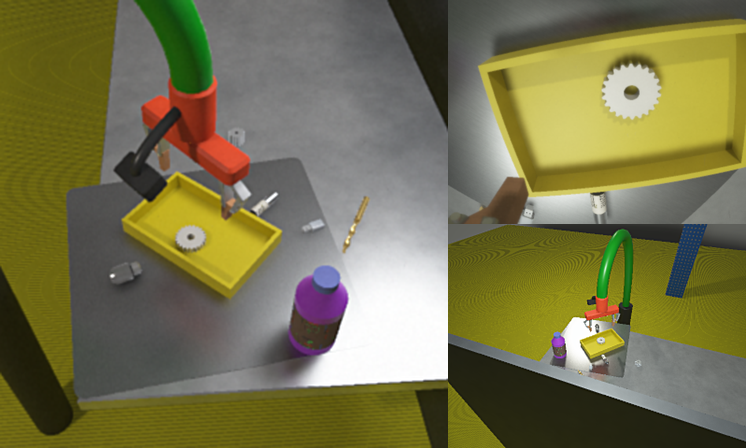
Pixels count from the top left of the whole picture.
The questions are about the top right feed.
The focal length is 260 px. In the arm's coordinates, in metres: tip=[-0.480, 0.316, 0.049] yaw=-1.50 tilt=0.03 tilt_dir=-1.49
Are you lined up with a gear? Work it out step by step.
Gear: at (636, 99)
Spot straight below the gripper: (630, 106)
Error right in the picture ≈ 0.004 m
Error up in the picture ≈ 0.006 m
Picture right, in the arm's axes = (cos(yaw), sin(yaw)) = (cos(-1.50), sin(-1.50)) = (0.071, -0.997)
Picture up, in the arm's axes = (-sin(yaw), cos(yaw)) = (0.997, 0.071)
Move = error right · picture right + error up · picture up = 0.004 · (0.071, -0.997) + 0.006 · (0.997, 0.071) = (0.006, -0.004) m
Target = tip + move = (-0.480, 0.316) + (0.006, -0.004) = (-0.474, 0.312) m
Distance to move = √(0.006² + (-0.004)²) = 0.007 m
Lined up (within 0.02 m)? 0.007 < 0.02, so yes
